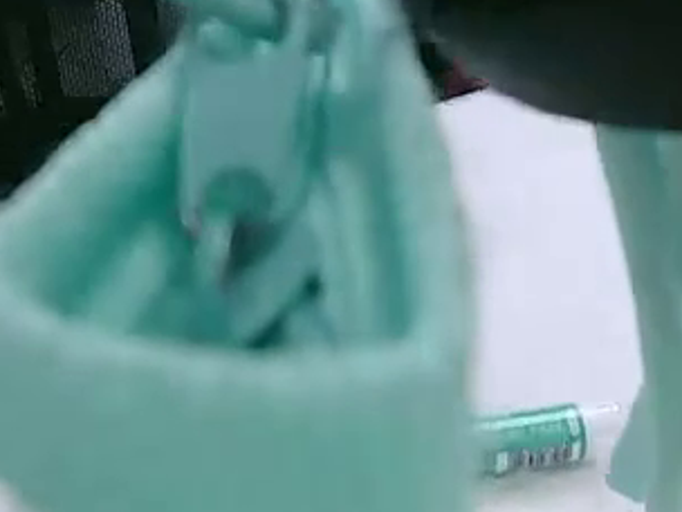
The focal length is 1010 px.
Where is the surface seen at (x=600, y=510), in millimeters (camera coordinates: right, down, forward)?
(82, 81, 319)

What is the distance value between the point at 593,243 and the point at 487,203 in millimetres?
58

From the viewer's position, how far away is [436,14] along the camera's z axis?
0.310 feet

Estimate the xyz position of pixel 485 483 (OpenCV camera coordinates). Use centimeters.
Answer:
(4.8, 7.5, 33.0)

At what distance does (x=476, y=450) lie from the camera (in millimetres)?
321

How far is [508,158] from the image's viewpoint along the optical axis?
0.520m

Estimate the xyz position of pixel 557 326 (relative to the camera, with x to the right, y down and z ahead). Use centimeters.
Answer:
(8.5, 2.8, 40.2)

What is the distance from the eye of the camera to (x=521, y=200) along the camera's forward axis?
48.4 cm

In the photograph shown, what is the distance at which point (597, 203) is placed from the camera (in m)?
0.479

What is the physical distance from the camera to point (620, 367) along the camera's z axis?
37.8 centimetres

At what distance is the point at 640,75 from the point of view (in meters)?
0.077

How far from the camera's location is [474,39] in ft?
0.298

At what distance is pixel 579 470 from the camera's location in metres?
0.335
